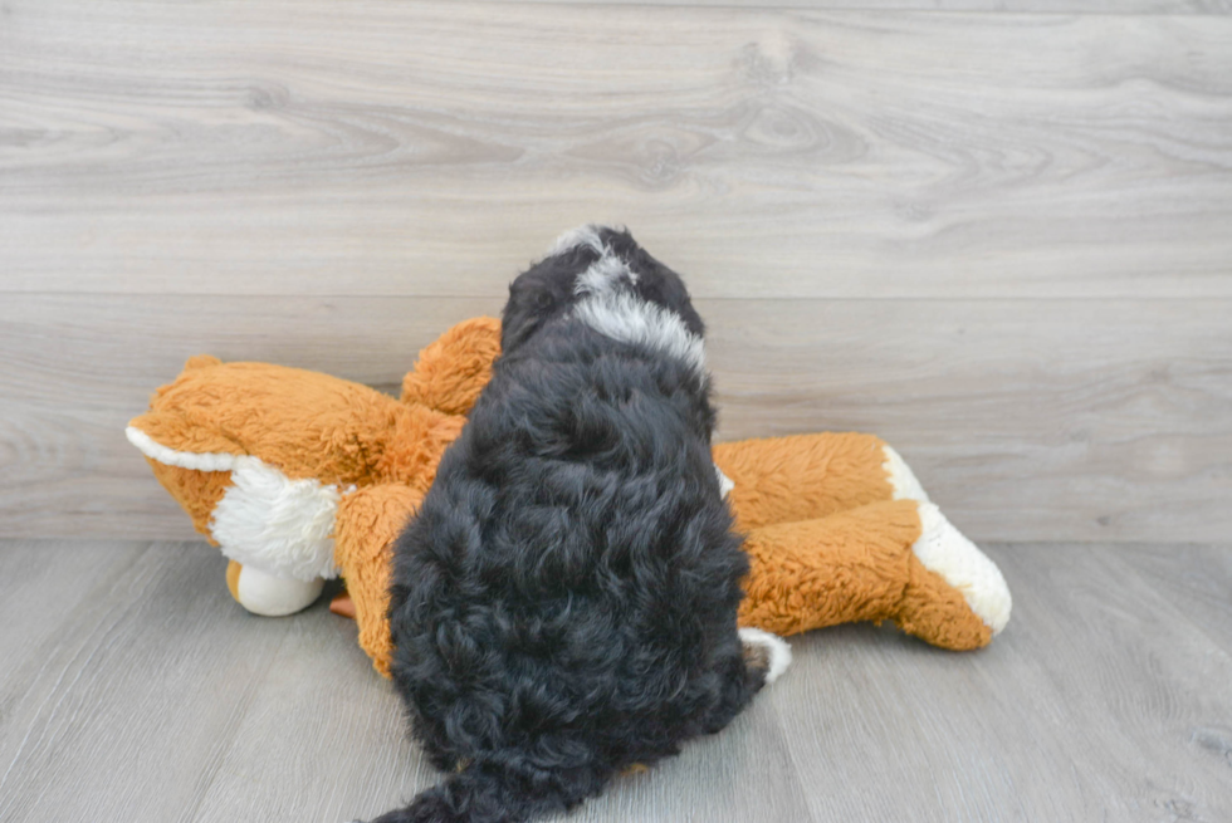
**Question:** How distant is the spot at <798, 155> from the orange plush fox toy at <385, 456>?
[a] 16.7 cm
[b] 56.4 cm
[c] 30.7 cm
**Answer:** c

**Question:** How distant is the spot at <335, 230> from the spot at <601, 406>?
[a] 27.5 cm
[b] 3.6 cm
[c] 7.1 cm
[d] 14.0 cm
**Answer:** a

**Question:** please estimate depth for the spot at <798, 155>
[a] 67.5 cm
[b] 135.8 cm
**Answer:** a

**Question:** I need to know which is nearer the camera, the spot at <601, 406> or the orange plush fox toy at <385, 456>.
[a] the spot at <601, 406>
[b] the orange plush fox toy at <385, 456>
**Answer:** a

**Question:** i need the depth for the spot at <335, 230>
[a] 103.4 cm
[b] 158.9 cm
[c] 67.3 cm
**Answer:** c

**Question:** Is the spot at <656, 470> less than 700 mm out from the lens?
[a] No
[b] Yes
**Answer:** b

